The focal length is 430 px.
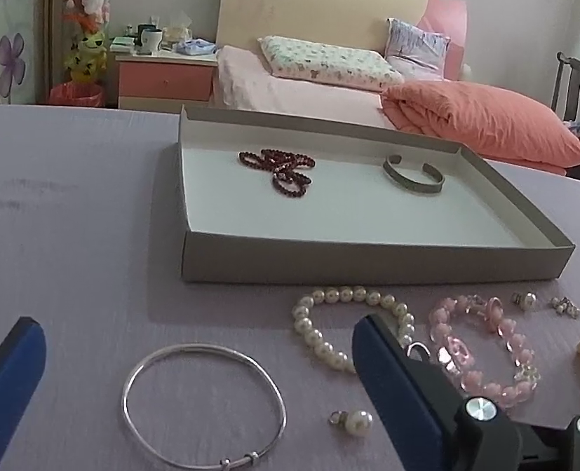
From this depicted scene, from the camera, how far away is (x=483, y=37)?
2.429m

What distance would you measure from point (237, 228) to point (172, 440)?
0.536ft

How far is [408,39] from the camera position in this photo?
7.001 ft

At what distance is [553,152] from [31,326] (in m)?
1.655

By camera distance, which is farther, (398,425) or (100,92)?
(100,92)

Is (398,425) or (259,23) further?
(259,23)

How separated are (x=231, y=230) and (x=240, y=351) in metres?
0.104

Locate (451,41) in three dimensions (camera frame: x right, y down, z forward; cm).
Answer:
(103.1, -113.5, 230.5)

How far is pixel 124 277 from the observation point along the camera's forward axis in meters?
0.233

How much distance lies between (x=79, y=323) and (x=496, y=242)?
34.5 centimetres

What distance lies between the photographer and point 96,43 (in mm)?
1747

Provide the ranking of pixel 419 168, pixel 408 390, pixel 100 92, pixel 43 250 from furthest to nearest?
pixel 100 92 → pixel 419 168 → pixel 43 250 → pixel 408 390

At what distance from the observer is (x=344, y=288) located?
26.2 cm

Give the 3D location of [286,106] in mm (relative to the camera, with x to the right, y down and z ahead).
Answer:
(-3, -460, 1500)

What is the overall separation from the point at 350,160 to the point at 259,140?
0.097m

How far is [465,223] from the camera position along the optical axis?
1.258 feet

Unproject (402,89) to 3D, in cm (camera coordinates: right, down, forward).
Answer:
(45.0, -54.7, 156.2)

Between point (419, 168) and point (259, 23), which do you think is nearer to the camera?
point (419, 168)

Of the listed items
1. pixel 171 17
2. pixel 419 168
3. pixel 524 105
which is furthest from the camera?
pixel 171 17

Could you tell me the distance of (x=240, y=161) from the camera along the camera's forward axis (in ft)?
1.253

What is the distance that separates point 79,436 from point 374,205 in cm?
29.2

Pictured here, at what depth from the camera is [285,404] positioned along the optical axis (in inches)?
7.55

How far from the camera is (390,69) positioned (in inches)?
77.34
